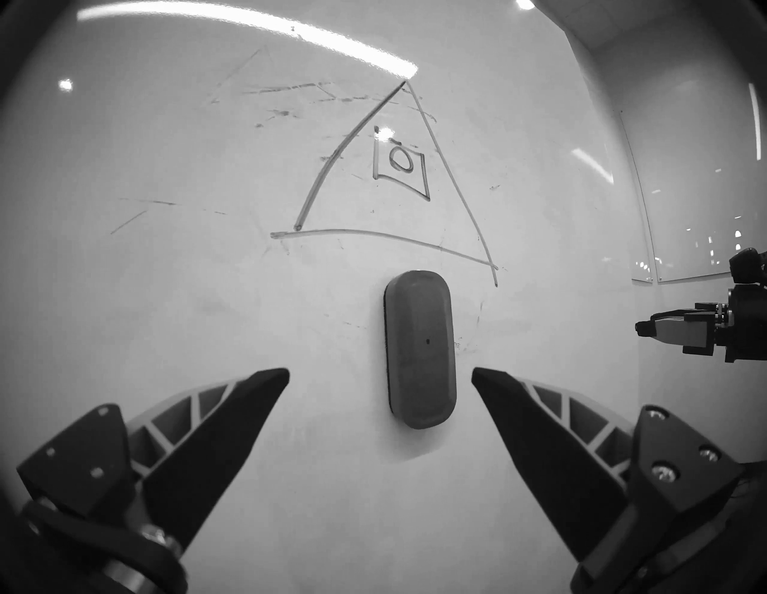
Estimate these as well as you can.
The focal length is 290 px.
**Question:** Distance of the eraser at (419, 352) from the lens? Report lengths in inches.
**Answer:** 8.7 in.

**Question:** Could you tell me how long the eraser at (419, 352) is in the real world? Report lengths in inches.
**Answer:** 4.8 in.

